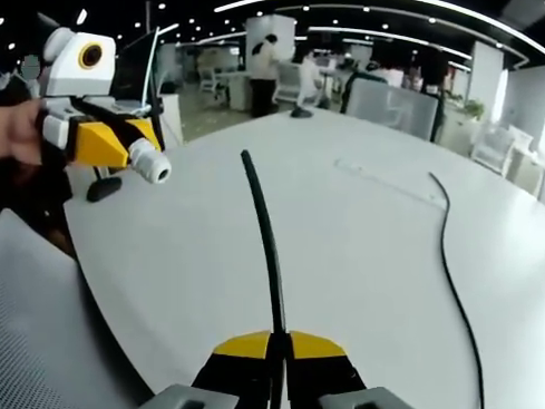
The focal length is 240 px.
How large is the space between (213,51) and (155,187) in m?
5.362

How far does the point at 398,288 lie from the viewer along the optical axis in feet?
0.891

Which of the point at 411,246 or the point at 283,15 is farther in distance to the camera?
the point at 283,15

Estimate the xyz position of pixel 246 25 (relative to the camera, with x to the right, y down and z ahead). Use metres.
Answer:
(-0.549, -3.957, 4.060)

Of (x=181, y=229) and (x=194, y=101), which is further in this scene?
(x=194, y=101)

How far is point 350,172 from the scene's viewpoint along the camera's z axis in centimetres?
54.6

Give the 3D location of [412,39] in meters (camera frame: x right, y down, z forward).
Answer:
(2.852, -3.435, 3.297)

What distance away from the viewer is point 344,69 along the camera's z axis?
3795 millimetres

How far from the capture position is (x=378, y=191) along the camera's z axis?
0.479m

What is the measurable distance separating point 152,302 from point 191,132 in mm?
3122

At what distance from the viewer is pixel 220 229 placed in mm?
367

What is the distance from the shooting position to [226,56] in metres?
4.572

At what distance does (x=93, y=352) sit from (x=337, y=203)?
45.8cm

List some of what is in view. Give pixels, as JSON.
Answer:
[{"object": "cable", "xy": [266, 243]}, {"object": "chair mesh", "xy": [39, 354]}]

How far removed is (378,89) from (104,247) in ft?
4.005

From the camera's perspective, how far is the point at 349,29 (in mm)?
4026

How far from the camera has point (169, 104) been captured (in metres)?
1.738

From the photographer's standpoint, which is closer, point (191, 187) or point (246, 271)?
point (246, 271)
